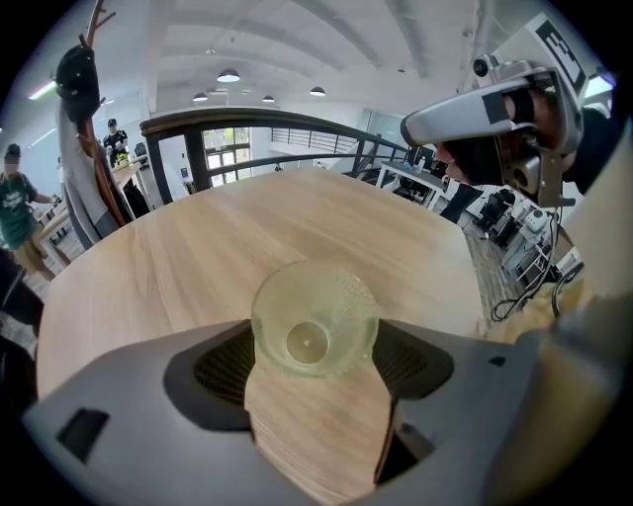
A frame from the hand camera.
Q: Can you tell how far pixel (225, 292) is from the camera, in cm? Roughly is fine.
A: Roughly 18 centimeters from the viewpoint.
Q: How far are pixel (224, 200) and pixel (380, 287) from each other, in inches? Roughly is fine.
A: Straight line: 17 inches.
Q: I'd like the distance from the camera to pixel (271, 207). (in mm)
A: The depth is 361 millimeters.
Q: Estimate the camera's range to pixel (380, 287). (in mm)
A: Approximately 218 millimeters.
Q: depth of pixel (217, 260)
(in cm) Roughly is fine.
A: 21 centimeters.
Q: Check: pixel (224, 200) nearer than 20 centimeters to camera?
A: no
